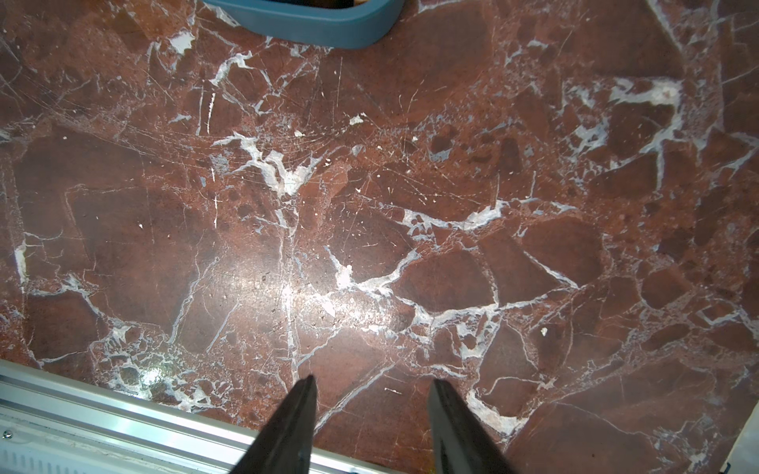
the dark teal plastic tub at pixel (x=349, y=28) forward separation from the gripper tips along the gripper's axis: 139 mm
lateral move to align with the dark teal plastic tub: Left by 15 mm
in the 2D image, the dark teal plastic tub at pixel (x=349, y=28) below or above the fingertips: Above
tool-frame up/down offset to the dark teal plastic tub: Up by 123 mm
